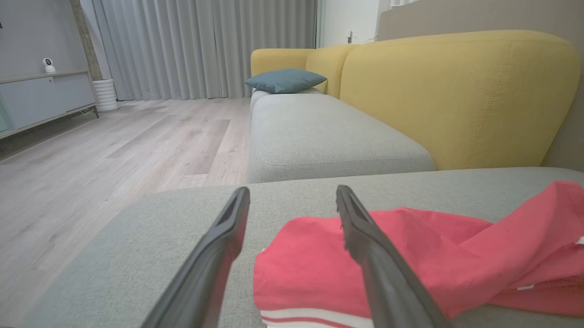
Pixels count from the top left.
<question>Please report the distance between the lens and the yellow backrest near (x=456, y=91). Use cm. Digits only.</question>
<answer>63.9</answer>
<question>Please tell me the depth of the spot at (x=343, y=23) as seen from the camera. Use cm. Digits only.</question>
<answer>228.7</answer>
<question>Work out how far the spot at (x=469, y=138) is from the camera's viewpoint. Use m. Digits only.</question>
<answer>0.617</answer>
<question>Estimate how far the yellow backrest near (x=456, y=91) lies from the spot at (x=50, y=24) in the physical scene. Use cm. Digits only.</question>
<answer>354.6</answer>
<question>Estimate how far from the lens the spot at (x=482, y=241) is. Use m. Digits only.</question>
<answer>0.226</answer>
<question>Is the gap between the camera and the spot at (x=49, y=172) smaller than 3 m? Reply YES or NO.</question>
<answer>YES</answer>
